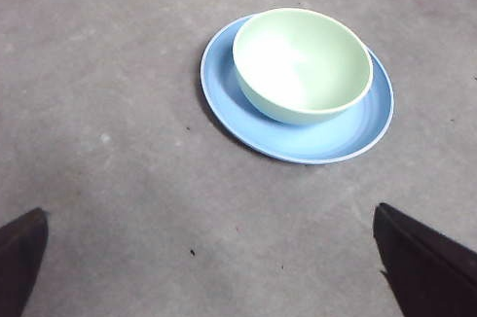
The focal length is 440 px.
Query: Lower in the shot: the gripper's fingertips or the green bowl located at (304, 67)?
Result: The gripper's fingertips
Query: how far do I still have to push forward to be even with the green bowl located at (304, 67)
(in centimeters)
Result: 37.3 cm
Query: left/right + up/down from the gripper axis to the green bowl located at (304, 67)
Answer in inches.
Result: Right: 4.0 in; down: 2.1 in
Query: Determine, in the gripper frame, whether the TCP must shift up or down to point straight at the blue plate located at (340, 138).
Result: Down
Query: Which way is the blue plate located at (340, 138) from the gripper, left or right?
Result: Right
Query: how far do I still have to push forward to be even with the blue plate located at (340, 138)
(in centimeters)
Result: 29.4 cm
